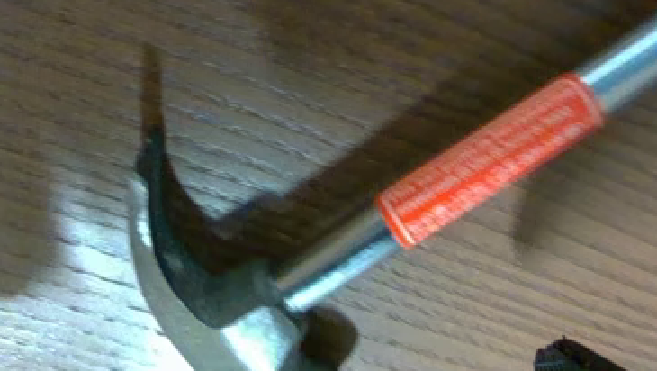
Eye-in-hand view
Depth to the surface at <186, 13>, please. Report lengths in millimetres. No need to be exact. Roughly 87 mm.
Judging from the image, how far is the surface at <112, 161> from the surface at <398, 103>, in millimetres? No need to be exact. Roughly 49 mm.
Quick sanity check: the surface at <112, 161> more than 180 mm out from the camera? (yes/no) No.
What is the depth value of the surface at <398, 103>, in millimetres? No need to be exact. Roughly 99 mm.
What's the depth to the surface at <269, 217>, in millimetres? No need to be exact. Roughly 104 mm.
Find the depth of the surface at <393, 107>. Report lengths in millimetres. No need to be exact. Roughly 99 mm.
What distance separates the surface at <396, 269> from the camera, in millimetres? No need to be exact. Roughly 114 mm.
